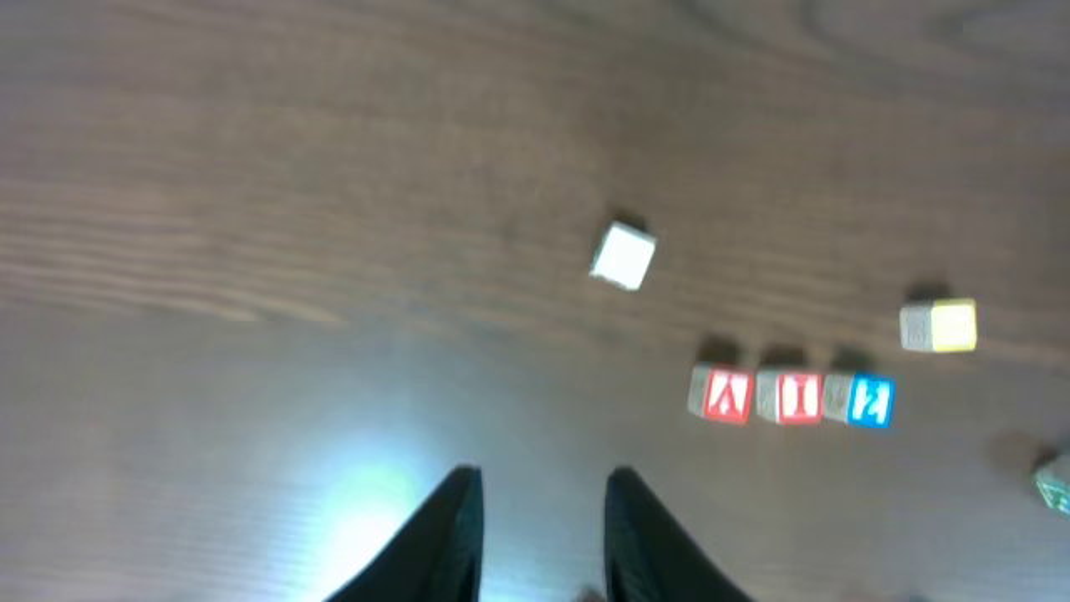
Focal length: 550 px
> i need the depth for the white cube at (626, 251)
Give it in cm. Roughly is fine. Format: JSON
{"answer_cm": 34}
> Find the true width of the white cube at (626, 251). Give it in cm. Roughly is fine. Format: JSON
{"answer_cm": 3}
